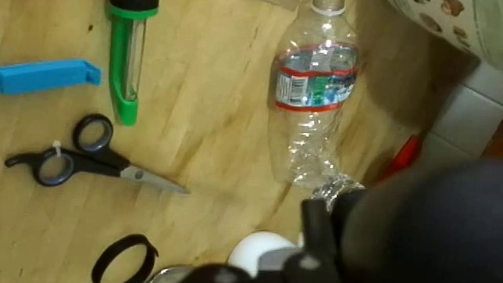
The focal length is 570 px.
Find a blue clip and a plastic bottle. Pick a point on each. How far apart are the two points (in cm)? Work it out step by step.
Blue clip: pixel (29, 77), depth ≈ 33.3 cm
Plastic bottle: pixel (314, 69), depth ≈ 47.2 cm
Difference in the image plane ≈ 17.9 cm
Depth difference = 47.2 − 33.3 = 13.9 cm
Total distance = √(difference in the image plane² + depth difference²) = √(17.9² + 13.9²) = 22.7 cm
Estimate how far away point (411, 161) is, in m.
0.79
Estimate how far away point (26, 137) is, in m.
0.36
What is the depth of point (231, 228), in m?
0.58
